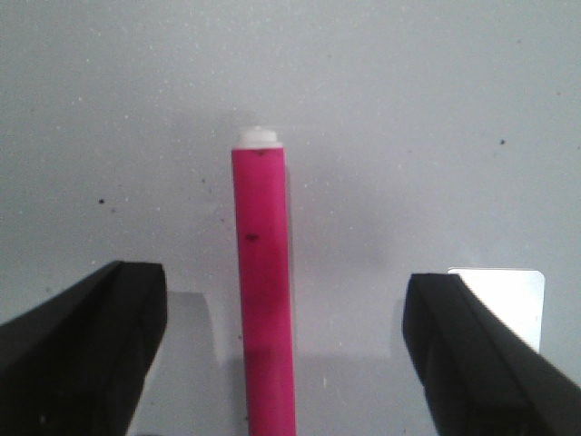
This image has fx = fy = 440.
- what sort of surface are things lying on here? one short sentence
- they're on a flat grey surface with small dark specks.
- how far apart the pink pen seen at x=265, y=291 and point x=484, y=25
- 10.8 cm
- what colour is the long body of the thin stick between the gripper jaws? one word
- pink
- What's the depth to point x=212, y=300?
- 15.2 cm
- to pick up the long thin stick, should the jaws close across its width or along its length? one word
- width
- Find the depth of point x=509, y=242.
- 14.7 cm
